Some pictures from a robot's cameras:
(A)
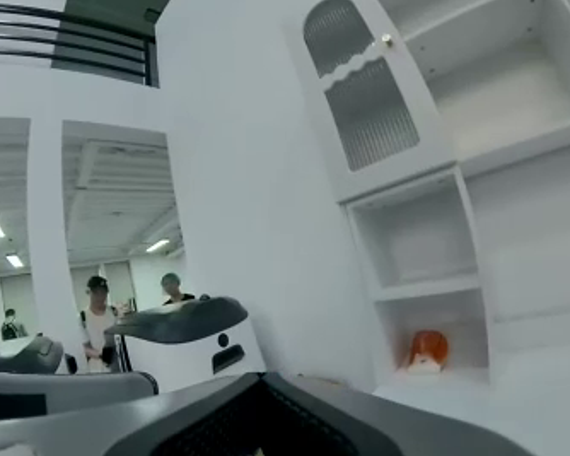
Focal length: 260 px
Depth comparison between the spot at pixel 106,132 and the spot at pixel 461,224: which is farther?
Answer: The spot at pixel 106,132.
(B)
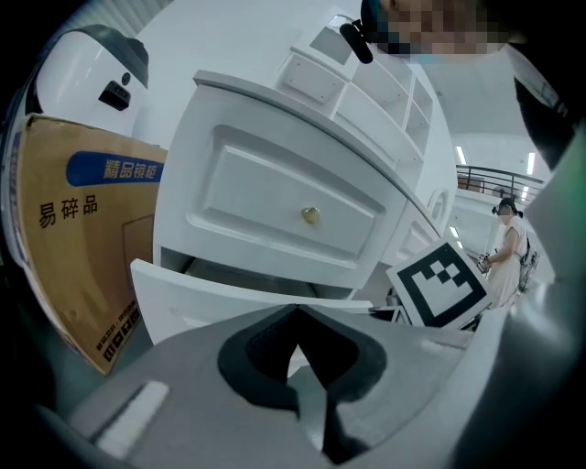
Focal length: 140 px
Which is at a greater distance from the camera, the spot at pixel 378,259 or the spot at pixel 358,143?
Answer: The spot at pixel 378,259.
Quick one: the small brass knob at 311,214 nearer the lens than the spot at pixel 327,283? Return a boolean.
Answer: True
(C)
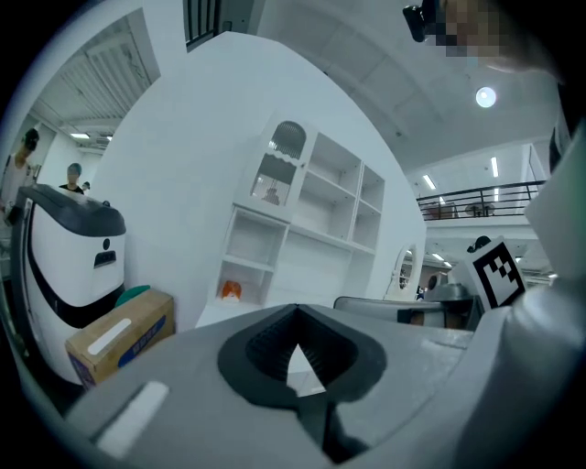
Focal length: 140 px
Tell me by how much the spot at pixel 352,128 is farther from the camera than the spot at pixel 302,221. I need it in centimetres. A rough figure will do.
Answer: 20 centimetres.
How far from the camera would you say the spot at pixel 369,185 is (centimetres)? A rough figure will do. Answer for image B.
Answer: 19 centimetres.
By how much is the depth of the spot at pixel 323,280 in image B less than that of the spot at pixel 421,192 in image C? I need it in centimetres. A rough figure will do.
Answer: 408 centimetres.
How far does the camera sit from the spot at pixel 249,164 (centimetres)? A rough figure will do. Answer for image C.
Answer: 60 centimetres.
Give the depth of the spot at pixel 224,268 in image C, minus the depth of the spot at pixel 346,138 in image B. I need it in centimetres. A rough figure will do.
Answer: 61 centimetres.
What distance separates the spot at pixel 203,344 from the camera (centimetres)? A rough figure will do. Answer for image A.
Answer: 82 centimetres.
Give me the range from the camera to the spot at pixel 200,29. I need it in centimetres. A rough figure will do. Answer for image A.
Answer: 145 centimetres.
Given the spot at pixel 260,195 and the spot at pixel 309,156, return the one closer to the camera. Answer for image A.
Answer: The spot at pixel 309,156.
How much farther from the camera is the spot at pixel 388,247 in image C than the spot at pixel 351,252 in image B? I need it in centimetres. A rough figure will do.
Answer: 111 centimetres.
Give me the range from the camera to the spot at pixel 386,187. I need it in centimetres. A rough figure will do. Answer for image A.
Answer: 57 centimetres.
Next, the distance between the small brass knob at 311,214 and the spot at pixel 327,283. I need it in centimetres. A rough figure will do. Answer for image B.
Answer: 14 centimetres.
